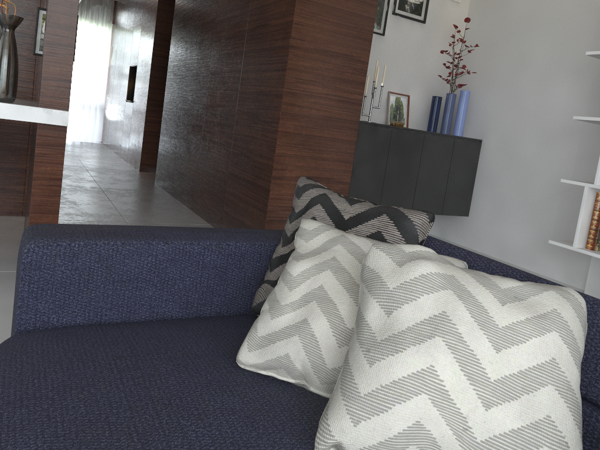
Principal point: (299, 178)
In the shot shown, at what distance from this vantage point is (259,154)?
3190 millimetres

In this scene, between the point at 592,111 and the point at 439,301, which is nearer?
the point at 439,301

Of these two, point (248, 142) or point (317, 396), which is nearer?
point (317, 396)

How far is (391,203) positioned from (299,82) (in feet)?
3.54

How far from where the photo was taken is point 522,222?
350 cm

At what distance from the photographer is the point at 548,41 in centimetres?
344

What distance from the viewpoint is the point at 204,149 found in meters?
4.14

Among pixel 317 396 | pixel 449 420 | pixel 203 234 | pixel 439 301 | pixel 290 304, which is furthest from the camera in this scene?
pixel 203 234

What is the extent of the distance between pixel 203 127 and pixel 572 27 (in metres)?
2.73

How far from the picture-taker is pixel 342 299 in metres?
1.05

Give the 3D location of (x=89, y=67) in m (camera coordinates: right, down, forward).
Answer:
(-3.64, -1.92, 8.94)

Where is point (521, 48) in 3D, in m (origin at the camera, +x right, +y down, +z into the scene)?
(1.55, -0.91, 3.62)

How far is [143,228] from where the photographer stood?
4.51 ft

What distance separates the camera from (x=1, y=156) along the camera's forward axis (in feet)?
10.6

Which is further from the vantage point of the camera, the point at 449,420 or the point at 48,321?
the point at 48,321

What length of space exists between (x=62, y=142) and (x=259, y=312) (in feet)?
4.07

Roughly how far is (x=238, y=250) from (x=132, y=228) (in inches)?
11.3

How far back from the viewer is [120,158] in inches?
288

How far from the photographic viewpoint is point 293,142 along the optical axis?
3.05 metres

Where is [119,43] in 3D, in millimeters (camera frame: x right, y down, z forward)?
(-2903, -2180, 8312)

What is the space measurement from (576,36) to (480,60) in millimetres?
767

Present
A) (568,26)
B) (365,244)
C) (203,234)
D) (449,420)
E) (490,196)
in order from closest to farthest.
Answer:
1. (449,420)
2. (365,244)
3. (203,234)
4. (568,26)
5. (490,196)

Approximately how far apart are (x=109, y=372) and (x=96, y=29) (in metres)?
9.00
